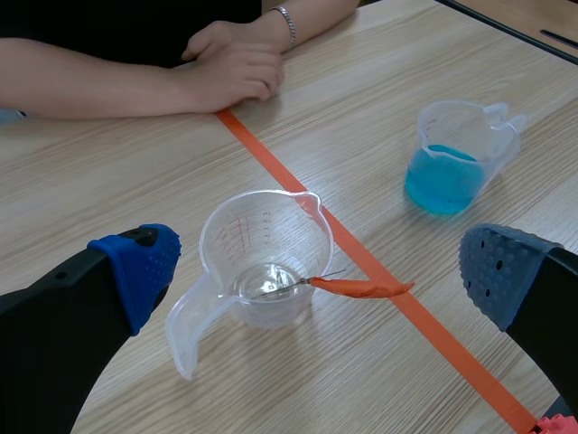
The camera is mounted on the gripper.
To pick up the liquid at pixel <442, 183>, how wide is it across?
6.9 centimetres
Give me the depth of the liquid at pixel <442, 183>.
33.8 centimetres
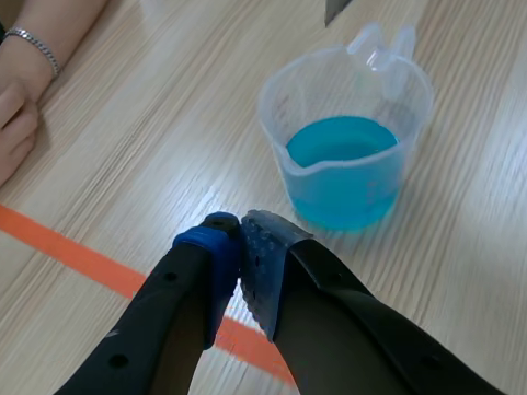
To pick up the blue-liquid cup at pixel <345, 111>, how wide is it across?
8.6 centimetres
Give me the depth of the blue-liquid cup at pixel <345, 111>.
29.7 centimetres
